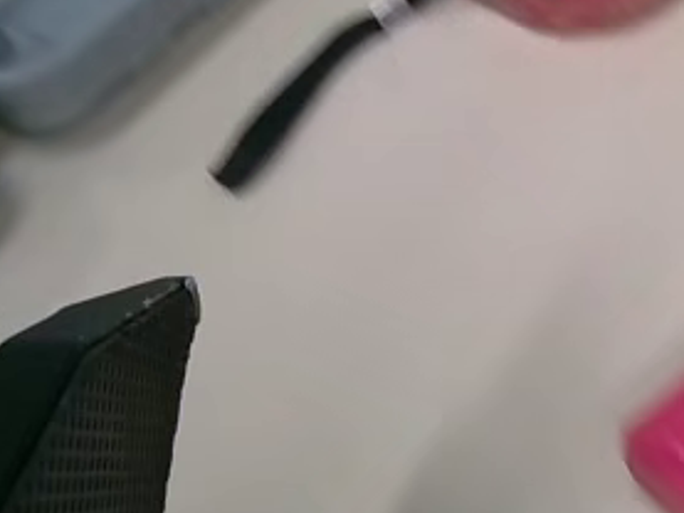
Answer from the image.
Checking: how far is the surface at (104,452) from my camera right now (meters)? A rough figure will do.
0.08m or so.
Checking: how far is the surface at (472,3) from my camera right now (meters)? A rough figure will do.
Looks like 0.21m.
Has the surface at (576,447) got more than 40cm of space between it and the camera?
No
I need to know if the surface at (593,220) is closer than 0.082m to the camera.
No
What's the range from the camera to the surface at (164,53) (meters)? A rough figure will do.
0.22m or so.
